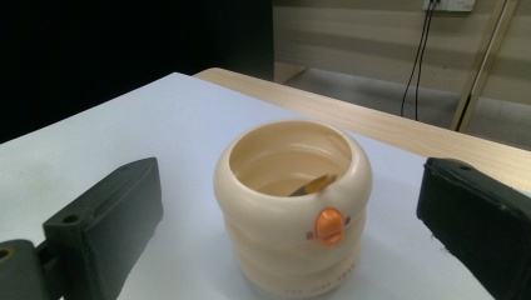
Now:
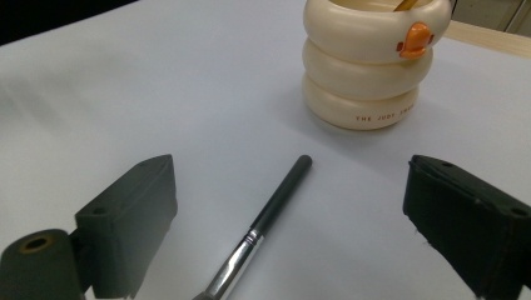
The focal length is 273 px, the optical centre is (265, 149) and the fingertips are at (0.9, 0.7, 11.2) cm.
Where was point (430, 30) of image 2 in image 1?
[343, 215]
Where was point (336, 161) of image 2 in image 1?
out of view
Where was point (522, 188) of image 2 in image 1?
out of view
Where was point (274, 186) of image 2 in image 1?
out of view
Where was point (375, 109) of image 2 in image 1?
[305, 282]
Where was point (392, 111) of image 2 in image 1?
[327, 281]
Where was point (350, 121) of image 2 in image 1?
[280, 293]
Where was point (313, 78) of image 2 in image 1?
[238, 250]
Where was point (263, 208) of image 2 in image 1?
out of view
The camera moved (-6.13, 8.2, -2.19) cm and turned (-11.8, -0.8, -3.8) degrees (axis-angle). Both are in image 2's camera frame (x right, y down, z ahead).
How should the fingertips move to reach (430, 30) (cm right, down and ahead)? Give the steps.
Match in image 1: (343, 215)
Lens distortion: small
With the camera's turn undone = (343, 215) rotated by (11.8, 0.8, 3.8) degrees = (342, 163)
Shift in y = 163 - 30 = 133 px
Pixels from centre = 163 - 149 = 14 px
Depth = (focal length * move down - pixels from centre * move ahead) / shift = (273 * 8.2 - 14 * (-2.19)) / 133 = (2238.6 - (-30.66)) / 133 = 2269.26 / 133 = 17.1 cm
Right of the camera: about 10.5 cm
Down from the camera: about -7.5 cm
Offset = (right, down, depth) - fingertips = (10.5, -7.5, 17.1) - (0.9, 0.7, 11.2) = (9.6, -8.2, 5.9) cm
Between the fingers? no
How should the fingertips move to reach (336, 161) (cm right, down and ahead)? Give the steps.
Match in image 1: out of view, so can't triangulate
Estimated depth: about 21.7 cm
Right of the camera = (x - centre x) * depth / focal length = (336 - 265) * 21.7 / 273 = 5.6 cm
Down from the camera = (y - centre y) * depth / focal length = (161 - 149) * 21.7 / 273 = 1.0 cm
Offset = (right, down, depth) - fingertips = (5.6, 1.0, 21.7) - (0.9, 0.7, 11.2) = (4.7, 0.3, 10.5) cm
Between the fingers? no
